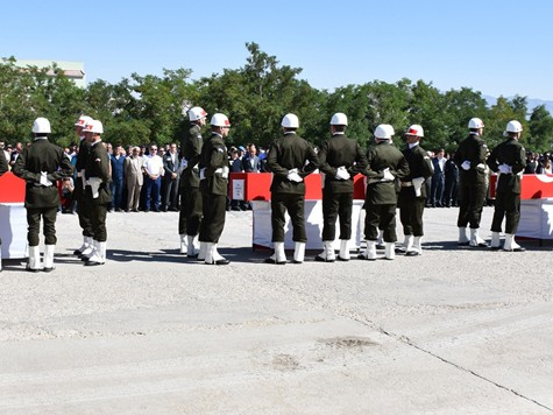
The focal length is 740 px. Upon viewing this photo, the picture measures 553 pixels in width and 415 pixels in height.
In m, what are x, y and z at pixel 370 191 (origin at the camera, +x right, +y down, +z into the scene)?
(1.55, -0.27, 12.48)

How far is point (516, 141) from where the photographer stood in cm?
1403

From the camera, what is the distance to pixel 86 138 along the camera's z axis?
37.9 feet

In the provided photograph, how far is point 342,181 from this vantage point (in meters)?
12.1

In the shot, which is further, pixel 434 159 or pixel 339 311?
pixel 434 159

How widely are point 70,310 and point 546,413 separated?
499 cm

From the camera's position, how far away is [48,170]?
10771mm

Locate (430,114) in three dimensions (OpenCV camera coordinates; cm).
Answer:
(1189, -723, 5875)

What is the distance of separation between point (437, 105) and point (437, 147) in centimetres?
718

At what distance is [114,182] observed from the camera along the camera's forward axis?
22.3 metres

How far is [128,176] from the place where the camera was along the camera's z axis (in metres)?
22.3

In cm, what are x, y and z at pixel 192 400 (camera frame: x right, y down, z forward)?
(-62, 141, 545)

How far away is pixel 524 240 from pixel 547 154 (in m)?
18.5

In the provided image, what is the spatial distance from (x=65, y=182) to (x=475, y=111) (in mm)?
54334

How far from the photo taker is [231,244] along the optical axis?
47.6 ft

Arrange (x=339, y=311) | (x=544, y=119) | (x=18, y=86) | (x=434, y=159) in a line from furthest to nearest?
1. (x=544, y=119)
2. (x=18, y=86)
3. (x=434, y=159)
4. (x=339, y=311)

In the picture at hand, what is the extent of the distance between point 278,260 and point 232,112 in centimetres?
3645

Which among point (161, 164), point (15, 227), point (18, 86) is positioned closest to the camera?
point (15, 227)

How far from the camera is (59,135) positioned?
4476cm

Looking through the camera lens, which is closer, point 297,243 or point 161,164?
point 297,243

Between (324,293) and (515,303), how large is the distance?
88.7 inches

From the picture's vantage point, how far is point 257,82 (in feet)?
171

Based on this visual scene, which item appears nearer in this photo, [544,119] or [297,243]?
[297,243]
